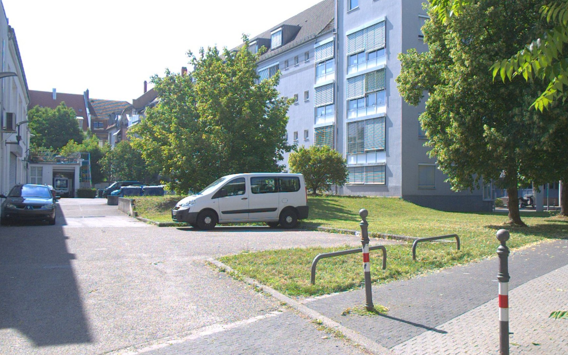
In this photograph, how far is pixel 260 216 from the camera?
62.4 feet

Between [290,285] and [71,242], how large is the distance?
27.6ft

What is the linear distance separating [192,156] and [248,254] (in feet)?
55.7

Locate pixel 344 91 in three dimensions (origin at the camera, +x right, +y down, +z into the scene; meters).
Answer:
(4.46, -6.05, 39.55)

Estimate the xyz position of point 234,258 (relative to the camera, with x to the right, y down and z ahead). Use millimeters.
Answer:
(-891, 1384, 9711)

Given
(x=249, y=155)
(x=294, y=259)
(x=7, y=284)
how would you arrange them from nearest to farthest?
1. (x=7, y=284)
2. (x=294, y=259)
3. (x=249, y=155)

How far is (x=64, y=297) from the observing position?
685 cm

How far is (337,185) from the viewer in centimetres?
4010

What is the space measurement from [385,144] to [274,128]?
1191 cm

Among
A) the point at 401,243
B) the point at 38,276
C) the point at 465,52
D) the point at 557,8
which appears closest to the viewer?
the point at 557,8

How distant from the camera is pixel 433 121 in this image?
20.2 metres

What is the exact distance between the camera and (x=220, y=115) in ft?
85.2

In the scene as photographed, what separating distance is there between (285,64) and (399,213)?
24.6 m

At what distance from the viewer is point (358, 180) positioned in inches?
1490

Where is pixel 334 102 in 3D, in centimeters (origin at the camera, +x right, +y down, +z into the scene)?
(383, -545, 4076)

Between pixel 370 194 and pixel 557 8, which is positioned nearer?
pixel 557 8

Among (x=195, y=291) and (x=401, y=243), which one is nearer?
(x=195, y=291)

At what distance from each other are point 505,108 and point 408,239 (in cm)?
668

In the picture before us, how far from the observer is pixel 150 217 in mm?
23342

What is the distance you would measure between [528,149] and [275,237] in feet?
27.1

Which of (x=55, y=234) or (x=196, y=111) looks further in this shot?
(x=196, y=111)

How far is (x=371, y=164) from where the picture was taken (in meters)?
36.4

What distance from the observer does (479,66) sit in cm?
1722
